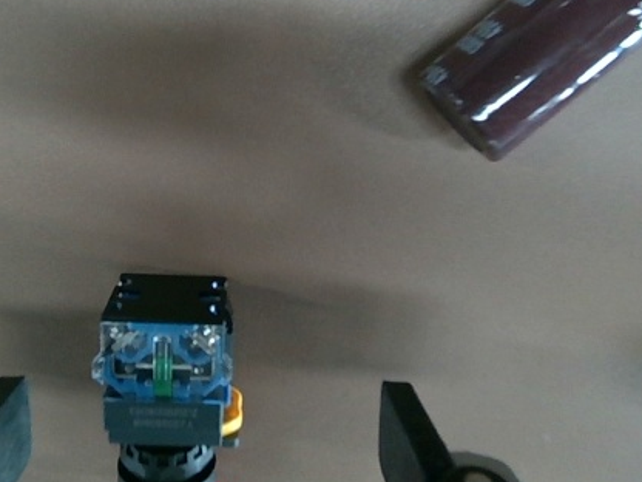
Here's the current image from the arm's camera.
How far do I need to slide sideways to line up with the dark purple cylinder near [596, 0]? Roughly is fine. Right 9 cm
